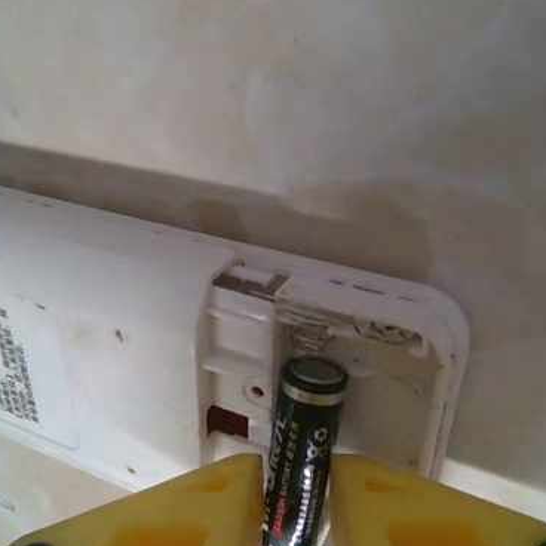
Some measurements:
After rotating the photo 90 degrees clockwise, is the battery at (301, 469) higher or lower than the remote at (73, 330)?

Lower.

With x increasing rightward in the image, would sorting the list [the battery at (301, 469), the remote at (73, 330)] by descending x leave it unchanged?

Yes.

